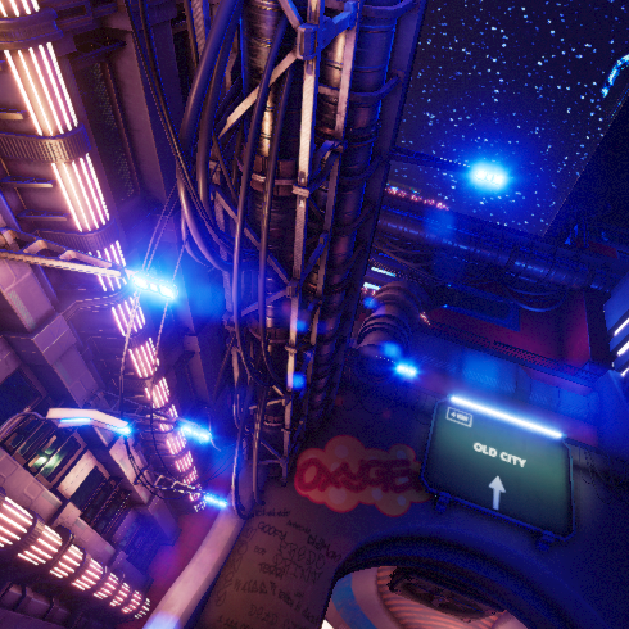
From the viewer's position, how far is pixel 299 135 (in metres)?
8.05

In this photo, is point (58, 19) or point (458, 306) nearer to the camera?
point (58, 19)

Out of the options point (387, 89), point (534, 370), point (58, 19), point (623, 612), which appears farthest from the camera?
point (534, 370)

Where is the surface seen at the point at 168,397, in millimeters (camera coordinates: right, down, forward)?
(-4679, 2737, 13514)

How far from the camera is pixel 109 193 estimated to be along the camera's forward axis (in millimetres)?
9286

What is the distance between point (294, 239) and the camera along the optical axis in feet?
32.2

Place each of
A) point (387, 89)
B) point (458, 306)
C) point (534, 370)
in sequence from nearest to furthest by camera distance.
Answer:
1. point (387, 89)
2. point (534, 370)
3. point (458, 306)

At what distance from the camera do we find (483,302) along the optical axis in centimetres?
4617

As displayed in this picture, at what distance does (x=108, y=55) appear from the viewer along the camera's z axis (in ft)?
29.3

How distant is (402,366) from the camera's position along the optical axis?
18.1 meters

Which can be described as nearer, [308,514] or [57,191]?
[57,191]

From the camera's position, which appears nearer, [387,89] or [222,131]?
[222,131]

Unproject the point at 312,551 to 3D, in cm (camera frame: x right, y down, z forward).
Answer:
(-4, 1065, 1786)

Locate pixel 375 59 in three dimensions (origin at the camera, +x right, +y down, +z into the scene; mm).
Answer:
(1332, -5381, 8987)

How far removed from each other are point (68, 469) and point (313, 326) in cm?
824

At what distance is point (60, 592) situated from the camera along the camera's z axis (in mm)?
12183

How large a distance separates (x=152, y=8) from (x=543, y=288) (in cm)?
4701

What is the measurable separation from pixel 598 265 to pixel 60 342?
49728 millimetres

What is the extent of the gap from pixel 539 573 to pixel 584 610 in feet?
7.14

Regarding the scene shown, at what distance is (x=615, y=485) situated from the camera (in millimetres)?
20253

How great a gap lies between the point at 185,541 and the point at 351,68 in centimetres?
2064

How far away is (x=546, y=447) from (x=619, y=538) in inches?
205

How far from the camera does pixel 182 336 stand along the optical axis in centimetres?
1466
